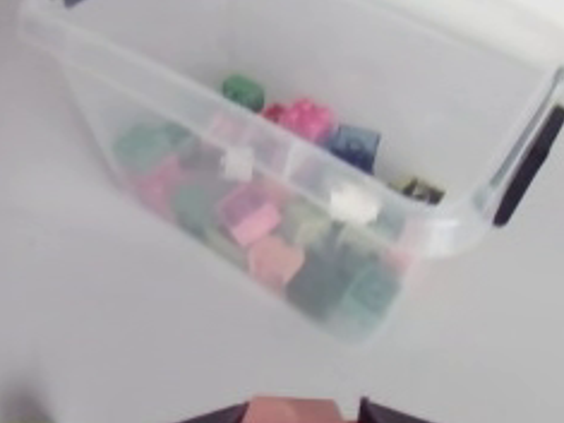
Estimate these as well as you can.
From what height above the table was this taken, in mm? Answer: Approximately 322 millimeters.
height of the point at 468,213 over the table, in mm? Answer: Approximately 172 millimeters.
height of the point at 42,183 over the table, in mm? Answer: Approximately 0 millimeters.
